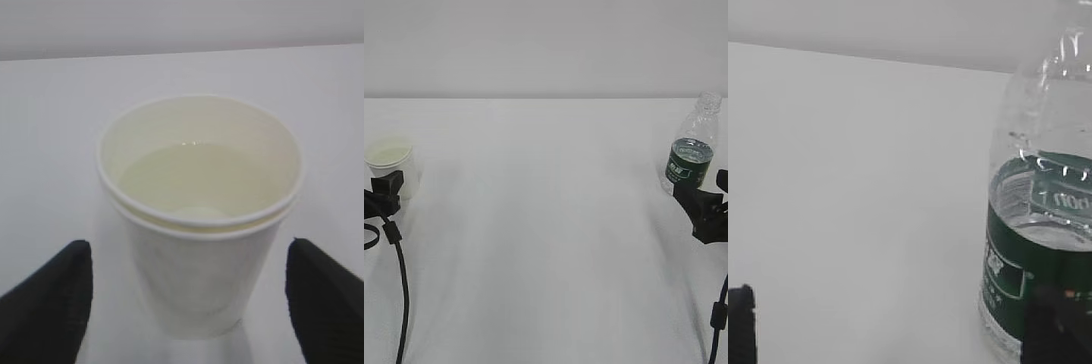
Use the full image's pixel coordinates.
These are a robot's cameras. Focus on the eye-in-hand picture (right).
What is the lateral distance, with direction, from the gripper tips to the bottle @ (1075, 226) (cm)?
Right 6.5 cm.
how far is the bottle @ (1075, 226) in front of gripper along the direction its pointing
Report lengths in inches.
Approximately 2.2 in.
